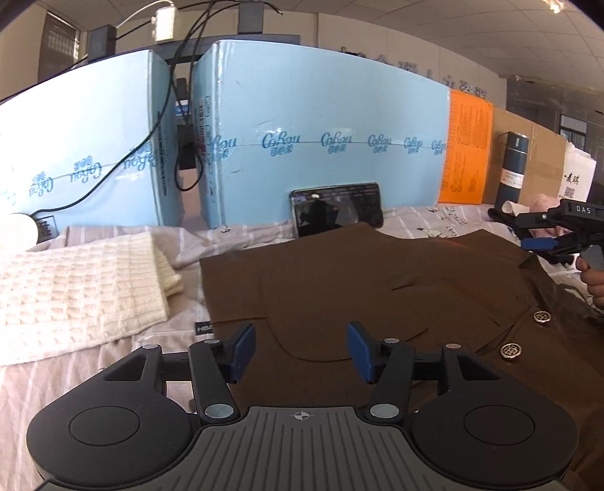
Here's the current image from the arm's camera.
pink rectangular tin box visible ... False
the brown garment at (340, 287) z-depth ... 27 centimeters
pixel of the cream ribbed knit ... (76, 287)
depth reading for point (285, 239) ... 37 centimeters
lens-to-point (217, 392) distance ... 7 centimeters
